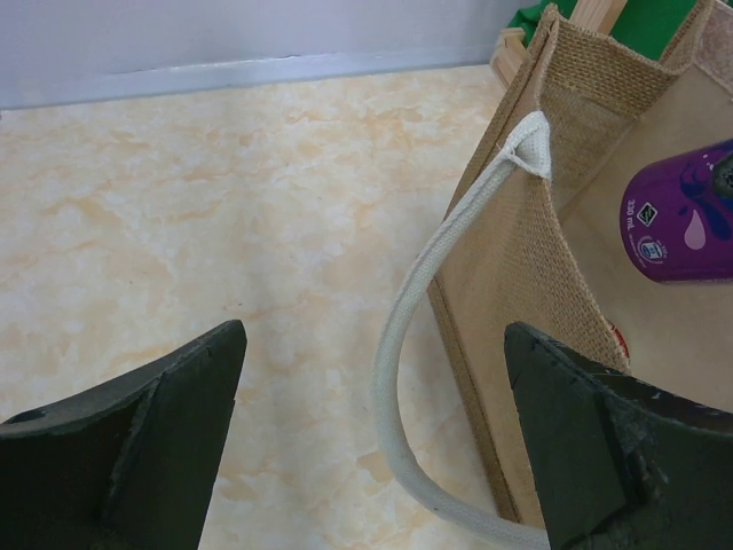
Input: Horizontally in the camera view, the space between the pale strap handle seen at <525, 149> and the purple can seen at <678, 201> lies on which side of the pale strap handle seen at <525, 149>, right or left?
Output: Right
Input: Were this image turned on its side clockwise, would the purple can seen at <678, 201> be shown below or above the pale strap handle seen at <525, 149>?
Output: Below
